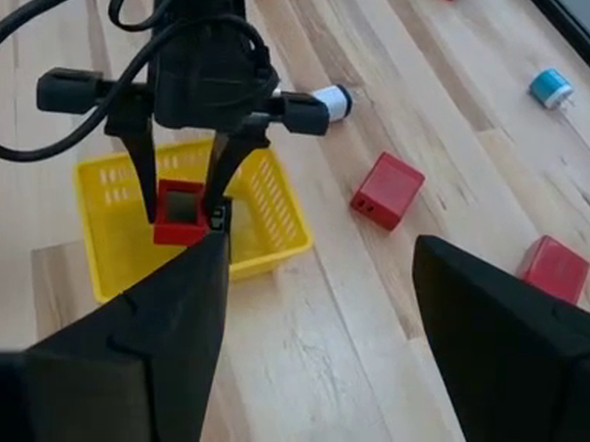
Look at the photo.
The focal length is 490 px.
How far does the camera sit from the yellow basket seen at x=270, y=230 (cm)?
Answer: That's 41.0 cm.
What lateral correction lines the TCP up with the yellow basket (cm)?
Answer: Looks like 1.7 cm left.
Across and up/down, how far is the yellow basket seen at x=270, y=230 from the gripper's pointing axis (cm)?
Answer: Move 1.7 cm left and 13.5 cm down.
